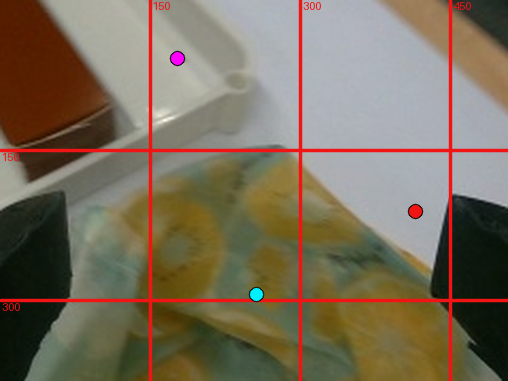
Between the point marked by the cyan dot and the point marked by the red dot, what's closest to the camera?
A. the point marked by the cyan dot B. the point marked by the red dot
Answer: A. the point marked by the cyan dot
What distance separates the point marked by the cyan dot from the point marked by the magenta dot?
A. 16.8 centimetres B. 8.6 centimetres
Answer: A. 16.8 centimetres
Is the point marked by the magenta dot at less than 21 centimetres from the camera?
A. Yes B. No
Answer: B. No
